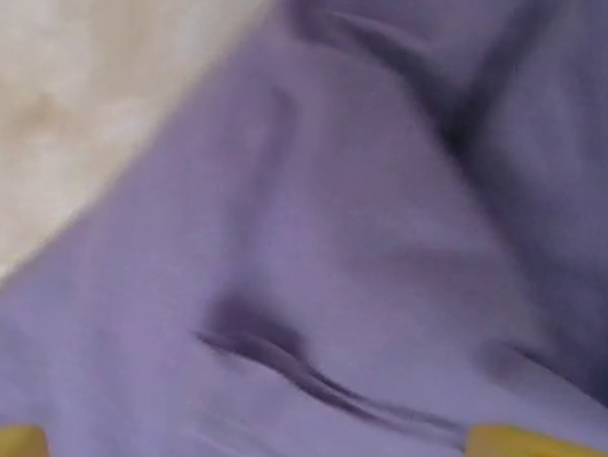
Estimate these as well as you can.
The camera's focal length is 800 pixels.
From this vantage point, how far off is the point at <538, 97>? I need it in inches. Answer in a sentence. Along the camera's viewing axis, the point at <538, 97> is 7.6 in out.
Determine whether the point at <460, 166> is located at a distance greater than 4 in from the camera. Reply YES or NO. YES.
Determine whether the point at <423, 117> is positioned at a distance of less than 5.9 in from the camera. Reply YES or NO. NO.
